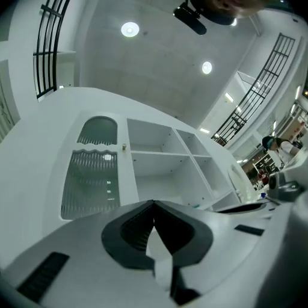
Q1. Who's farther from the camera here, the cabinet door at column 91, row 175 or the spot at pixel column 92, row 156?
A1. The spot at pixel column 92, row 156.

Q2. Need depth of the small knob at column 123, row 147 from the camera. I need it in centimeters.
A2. About 37.2 centimeters.

